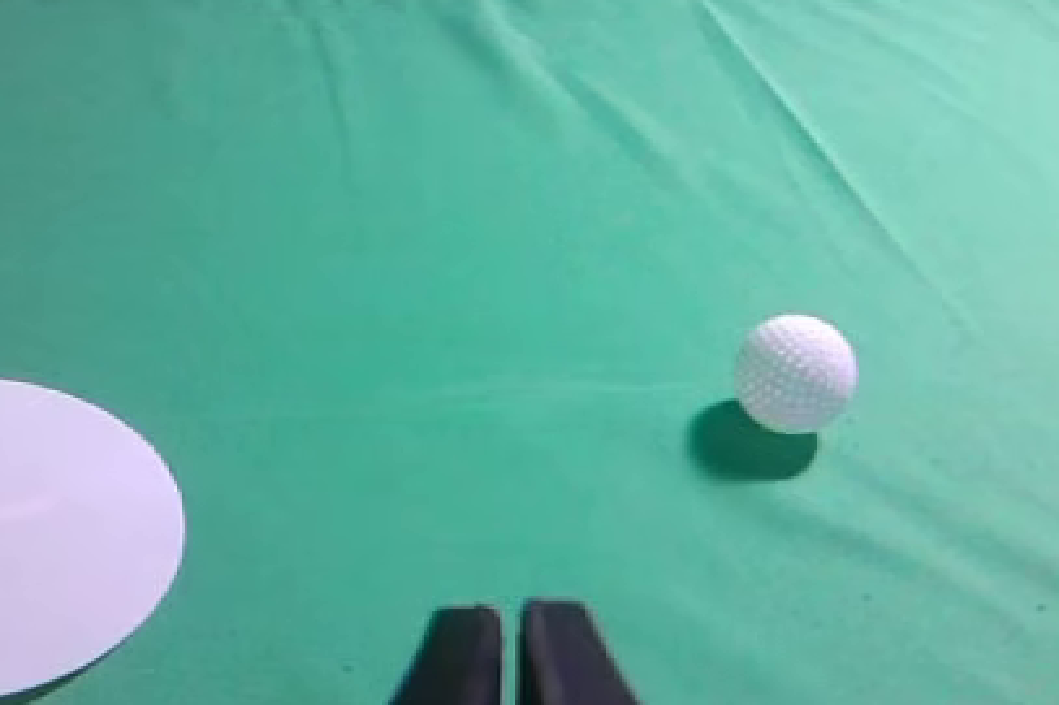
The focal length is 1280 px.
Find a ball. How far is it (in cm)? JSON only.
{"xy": [797, 368], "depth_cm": 41.2}
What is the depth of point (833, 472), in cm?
42.6
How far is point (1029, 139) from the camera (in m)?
0.645
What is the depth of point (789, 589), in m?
0.381
